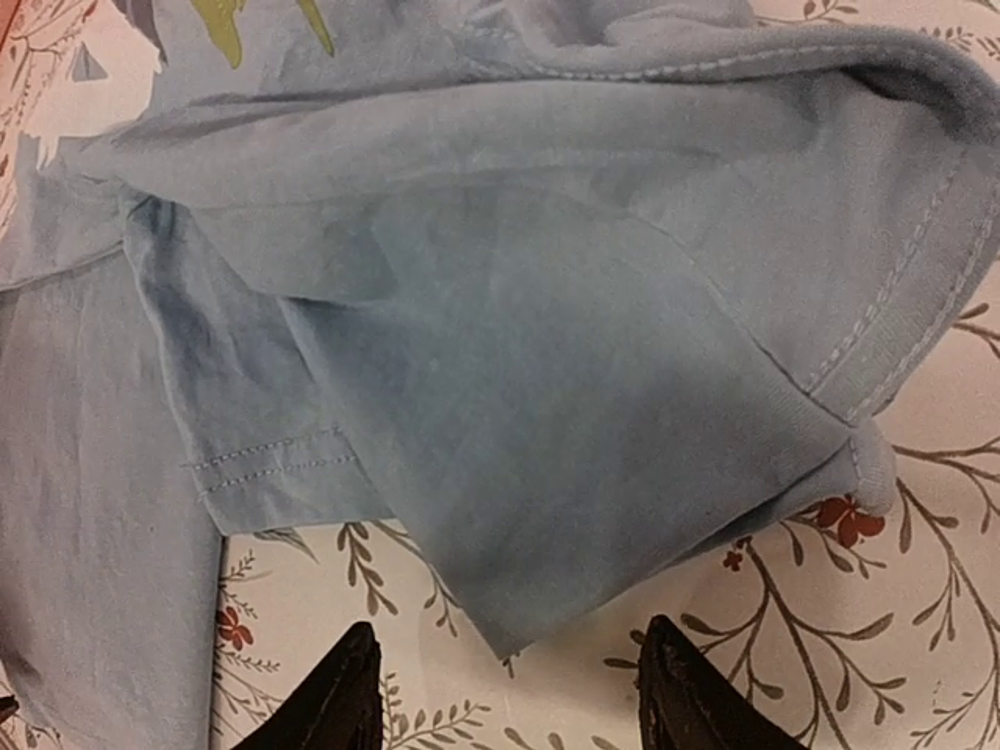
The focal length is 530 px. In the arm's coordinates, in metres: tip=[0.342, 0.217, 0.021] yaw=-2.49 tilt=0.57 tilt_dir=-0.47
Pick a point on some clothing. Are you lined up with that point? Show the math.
Clothing: pixel (532, 360)
Going straight down, the gripper lands at: (523, 624)
Error right in the image ≈ 0.003 m
Error up in the image ≈ 0.055 m
Image right, in the arm's axes = (cos(yaw), sin(yaw)) = (cos(-2.49), sin(-2.49)) = (-0.795, -0.606)
Image up, in the arm's axes = (-sin(yaw), cos(yaw)) = (0.606, -0.795)
Move = error right * image right + error up * image up = 0.003 * (-0.795, -0.606) + 0.055 * (0.606, -0.795) = (0.031, -0.046) m
Target = tip + move = (0.342, 0.217) + (0.031, -0.046) = (0.373, 0.171) m
Distance to move = sqrt(0.031^2 + (-0.046)^2) = 0.055 m
Lined up (within 0.02 m)? 0.055 >= 0.02, so no
